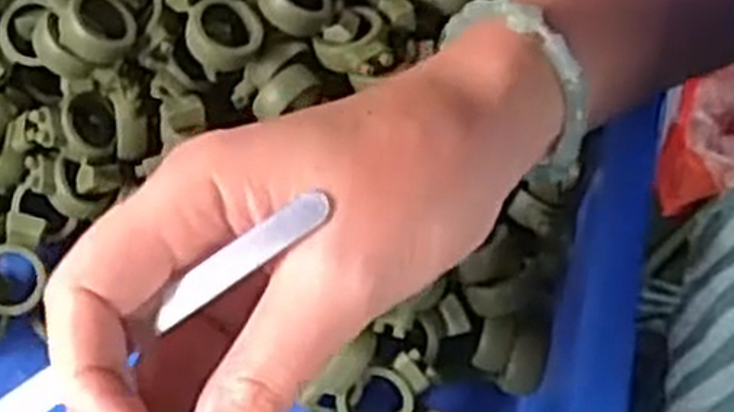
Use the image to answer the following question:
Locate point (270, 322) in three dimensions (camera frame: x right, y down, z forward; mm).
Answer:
(-23, 28, 257)

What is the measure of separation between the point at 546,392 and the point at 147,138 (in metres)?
0.167

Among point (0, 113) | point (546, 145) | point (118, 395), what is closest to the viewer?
point (118, 395)

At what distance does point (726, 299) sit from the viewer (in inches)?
12.27

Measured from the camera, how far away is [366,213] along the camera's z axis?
26.1cm

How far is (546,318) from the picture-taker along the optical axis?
1.266ft

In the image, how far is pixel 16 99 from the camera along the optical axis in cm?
39.7

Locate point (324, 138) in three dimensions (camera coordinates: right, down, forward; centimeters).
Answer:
(-1.1, -1.7, 27.2)

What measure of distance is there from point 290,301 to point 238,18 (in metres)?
0.154

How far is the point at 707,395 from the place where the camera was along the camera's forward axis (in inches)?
12.29

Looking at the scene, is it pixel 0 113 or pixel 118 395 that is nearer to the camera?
pixel 118 395

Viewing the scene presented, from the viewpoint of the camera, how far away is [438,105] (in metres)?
0.283

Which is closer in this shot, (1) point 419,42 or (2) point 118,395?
(2) point 118,395

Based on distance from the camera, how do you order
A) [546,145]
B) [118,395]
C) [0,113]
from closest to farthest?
[118,395] < [546,145] < [0,113]

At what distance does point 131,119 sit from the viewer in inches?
15.07

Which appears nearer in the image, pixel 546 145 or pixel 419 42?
pixel 546 145

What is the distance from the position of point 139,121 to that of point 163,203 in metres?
0.131

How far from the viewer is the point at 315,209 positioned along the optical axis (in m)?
0.261

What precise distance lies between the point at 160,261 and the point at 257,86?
137mm

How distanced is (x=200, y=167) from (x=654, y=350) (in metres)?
0.281

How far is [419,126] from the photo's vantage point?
0.276 m

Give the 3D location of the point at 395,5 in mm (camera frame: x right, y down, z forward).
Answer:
(10, -74, 394)
